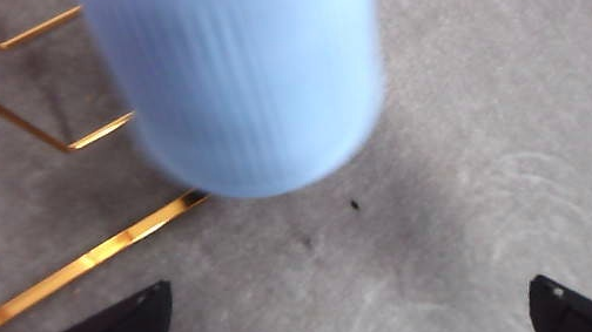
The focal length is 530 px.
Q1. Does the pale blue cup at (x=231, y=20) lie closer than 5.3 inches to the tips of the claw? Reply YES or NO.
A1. YES

